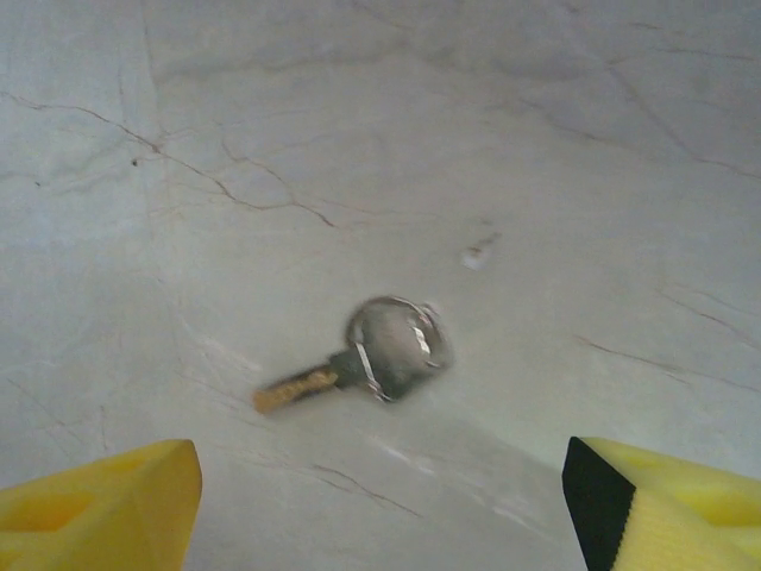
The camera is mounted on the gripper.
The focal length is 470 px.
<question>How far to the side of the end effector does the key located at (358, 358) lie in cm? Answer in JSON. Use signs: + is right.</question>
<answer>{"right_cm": -0.6}</answer>
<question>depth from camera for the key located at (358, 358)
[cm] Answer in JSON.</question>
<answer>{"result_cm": 12.3}</answer>
